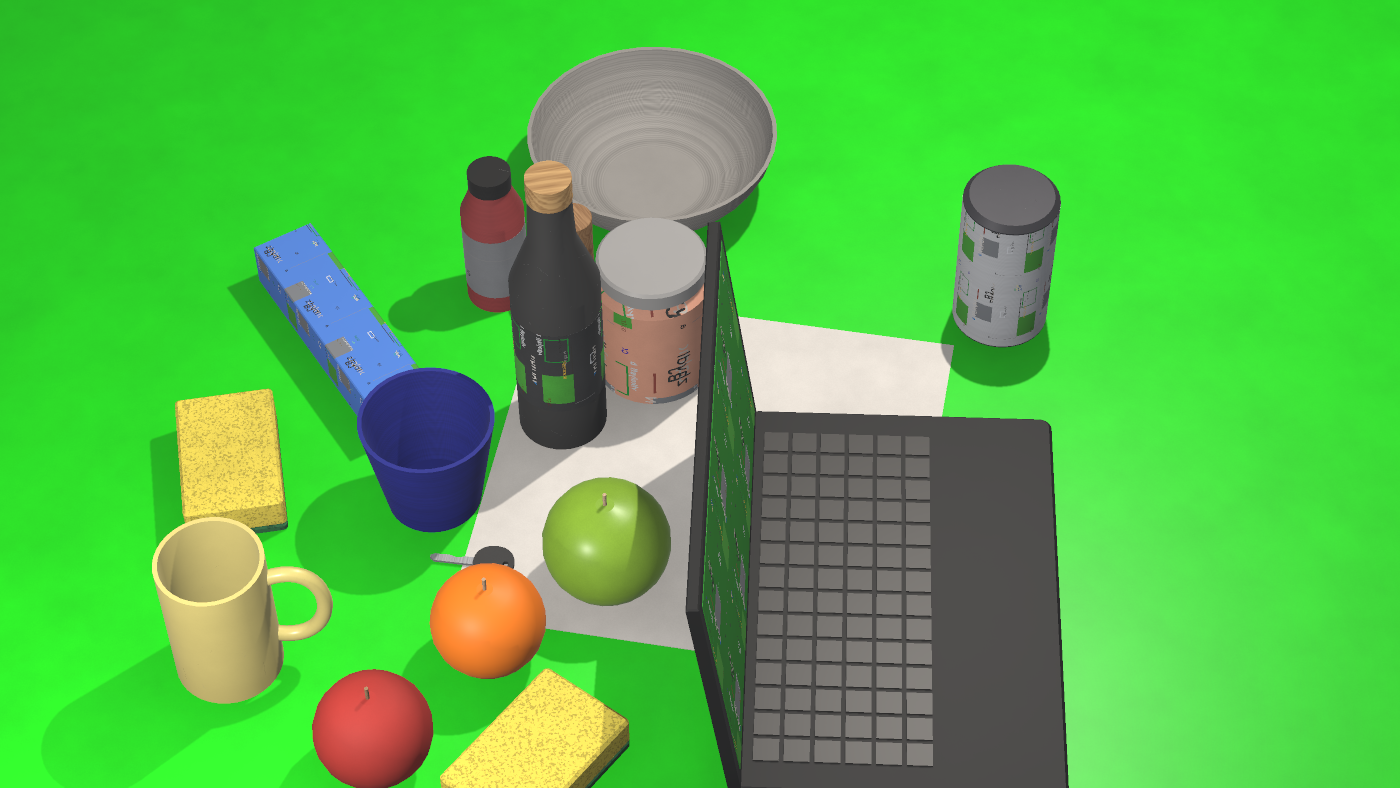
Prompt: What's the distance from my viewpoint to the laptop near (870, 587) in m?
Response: 1.85 metres

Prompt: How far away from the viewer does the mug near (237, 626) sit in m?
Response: 1.75 metres

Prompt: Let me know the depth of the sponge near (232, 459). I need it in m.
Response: 1.90 metres

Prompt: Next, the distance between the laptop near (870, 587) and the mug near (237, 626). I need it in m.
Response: 0.41 metres

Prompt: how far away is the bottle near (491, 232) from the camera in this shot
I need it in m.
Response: 1.96 metres

